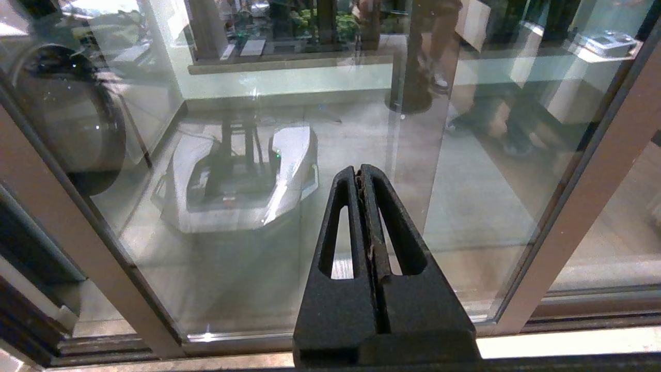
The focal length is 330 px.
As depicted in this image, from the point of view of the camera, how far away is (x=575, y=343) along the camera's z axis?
943mm

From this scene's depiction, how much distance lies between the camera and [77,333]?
1.010 m

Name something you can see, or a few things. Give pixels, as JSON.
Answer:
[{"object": "glass", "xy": [310, 206]}]

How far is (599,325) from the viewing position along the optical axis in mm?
973

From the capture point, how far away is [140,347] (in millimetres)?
962

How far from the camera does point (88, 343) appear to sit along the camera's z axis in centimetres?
97.1

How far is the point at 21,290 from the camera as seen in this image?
2.843 ft

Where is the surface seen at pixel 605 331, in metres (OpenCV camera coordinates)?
(0.798, 0.422, 0.958)

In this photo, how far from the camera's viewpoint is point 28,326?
0.867 meters

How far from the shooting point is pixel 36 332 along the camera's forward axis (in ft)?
2.916
